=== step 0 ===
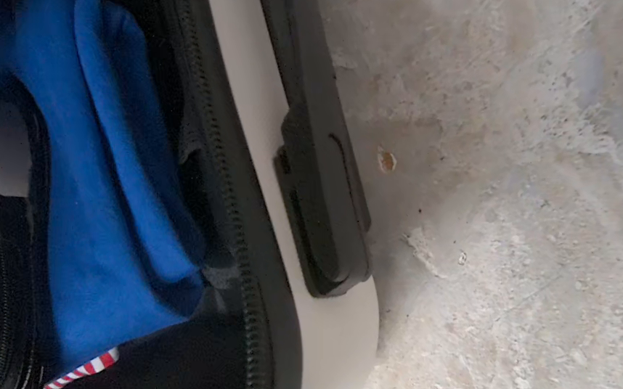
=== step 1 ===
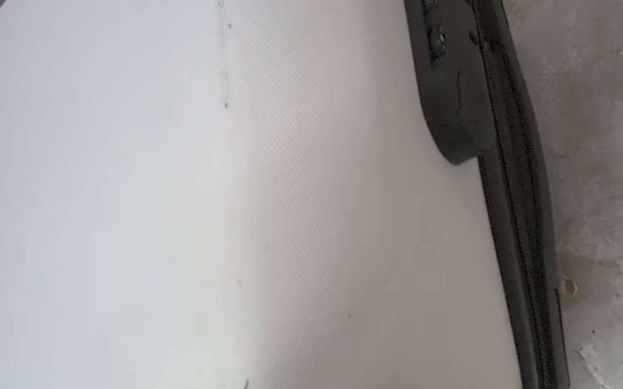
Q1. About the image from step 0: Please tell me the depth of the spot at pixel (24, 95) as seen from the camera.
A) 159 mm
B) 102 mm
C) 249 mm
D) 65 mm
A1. C)

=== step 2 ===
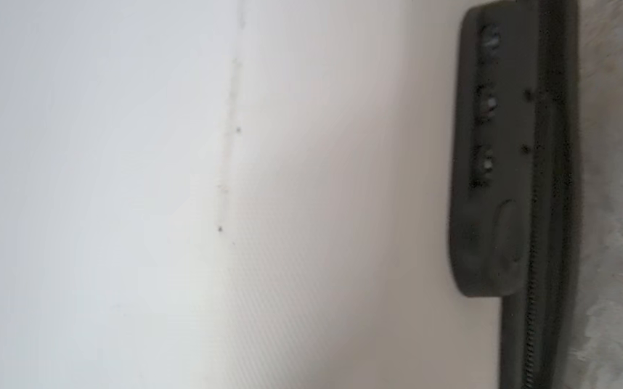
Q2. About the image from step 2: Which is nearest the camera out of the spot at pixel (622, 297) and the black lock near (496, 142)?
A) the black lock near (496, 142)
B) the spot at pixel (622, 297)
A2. A)

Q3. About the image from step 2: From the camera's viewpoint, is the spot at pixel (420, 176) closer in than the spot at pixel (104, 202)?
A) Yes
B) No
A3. A)

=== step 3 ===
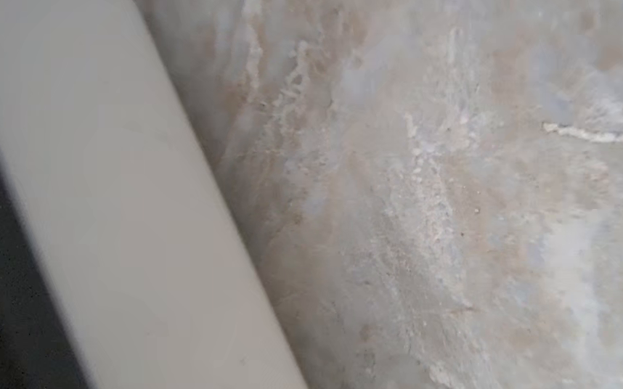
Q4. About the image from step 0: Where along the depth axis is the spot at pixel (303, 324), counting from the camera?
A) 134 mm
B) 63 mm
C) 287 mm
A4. A)

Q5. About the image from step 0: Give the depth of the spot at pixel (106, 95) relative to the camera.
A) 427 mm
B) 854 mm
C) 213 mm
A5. C)

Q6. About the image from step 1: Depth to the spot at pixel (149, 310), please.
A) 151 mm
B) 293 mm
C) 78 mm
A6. A)

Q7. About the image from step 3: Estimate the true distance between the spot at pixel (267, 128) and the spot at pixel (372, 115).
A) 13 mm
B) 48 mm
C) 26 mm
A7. B)

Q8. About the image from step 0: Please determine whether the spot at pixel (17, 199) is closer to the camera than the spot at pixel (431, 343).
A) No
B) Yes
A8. A)

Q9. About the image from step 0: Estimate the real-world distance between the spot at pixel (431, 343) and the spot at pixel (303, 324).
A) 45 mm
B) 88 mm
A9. B)

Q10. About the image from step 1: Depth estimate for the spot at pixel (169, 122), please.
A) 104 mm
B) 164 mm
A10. B)

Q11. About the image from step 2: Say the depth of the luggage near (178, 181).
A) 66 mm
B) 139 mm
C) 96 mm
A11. B)

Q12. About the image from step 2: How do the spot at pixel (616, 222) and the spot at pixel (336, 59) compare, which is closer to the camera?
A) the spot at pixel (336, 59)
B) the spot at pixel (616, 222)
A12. A)

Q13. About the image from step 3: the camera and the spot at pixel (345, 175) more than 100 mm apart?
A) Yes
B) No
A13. A)

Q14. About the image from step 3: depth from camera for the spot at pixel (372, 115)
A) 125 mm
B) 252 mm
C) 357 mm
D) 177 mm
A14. D)

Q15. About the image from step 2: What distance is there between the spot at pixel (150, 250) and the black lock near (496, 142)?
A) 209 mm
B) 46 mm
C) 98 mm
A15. C)

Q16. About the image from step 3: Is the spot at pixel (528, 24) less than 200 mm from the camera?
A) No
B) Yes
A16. B)

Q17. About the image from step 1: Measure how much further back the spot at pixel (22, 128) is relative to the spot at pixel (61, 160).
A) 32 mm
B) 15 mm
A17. A)

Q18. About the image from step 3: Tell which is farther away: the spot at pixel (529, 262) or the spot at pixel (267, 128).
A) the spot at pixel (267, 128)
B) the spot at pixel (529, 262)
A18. A)

